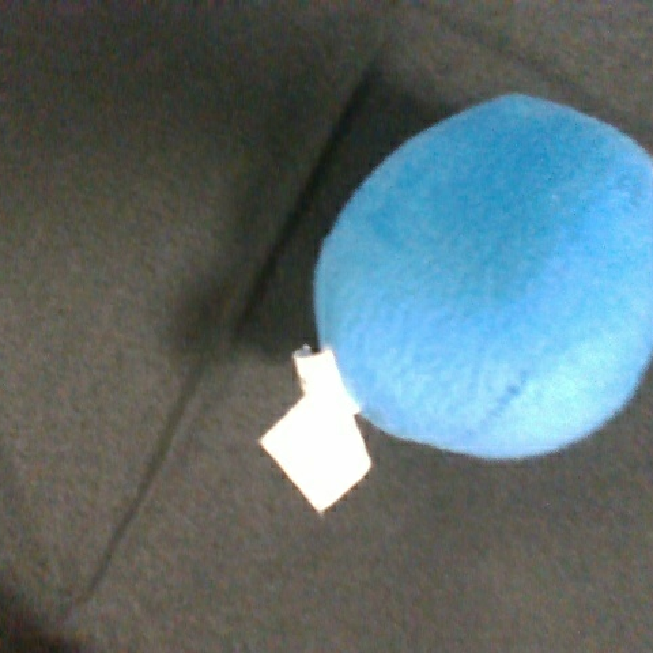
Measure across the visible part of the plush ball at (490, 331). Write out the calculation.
Real span ≈ 6.7 cm
Opposite edges: (490, 102), (490, 457)
Span in pixels = 457 - 102 = 355 px
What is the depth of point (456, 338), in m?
0.139
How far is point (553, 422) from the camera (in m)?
0.147
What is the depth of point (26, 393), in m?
0.203
